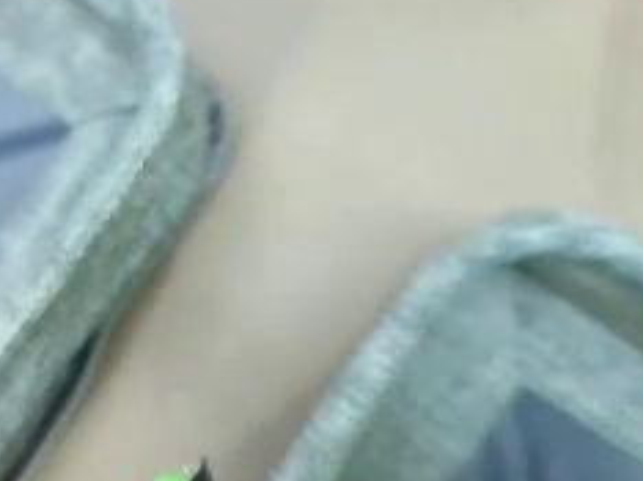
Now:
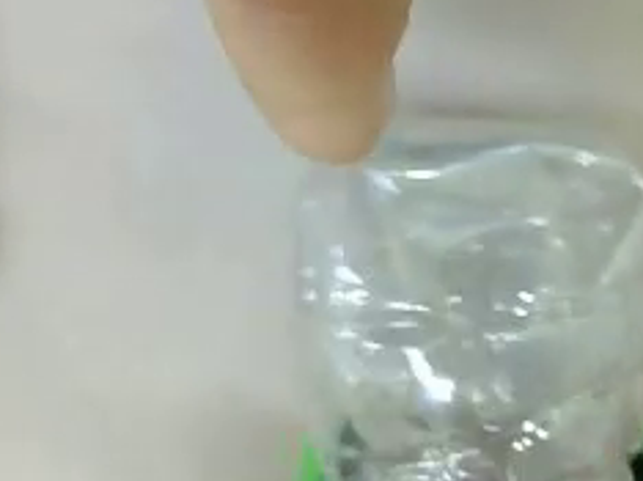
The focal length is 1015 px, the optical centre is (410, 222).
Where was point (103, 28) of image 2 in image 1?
out of view
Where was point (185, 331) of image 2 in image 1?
out of view
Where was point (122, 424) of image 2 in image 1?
out of view
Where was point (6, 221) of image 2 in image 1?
out of view
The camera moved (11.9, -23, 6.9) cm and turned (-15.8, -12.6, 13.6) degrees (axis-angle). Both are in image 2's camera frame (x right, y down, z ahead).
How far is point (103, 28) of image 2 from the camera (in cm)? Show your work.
In image 1: out of view, so can't triangulate
Depth by eye ≈ 16.3 cm
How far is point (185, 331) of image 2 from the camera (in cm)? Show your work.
In image 1: out of view, so can't triangulate
Depth by eye ≈ 16.9 cm
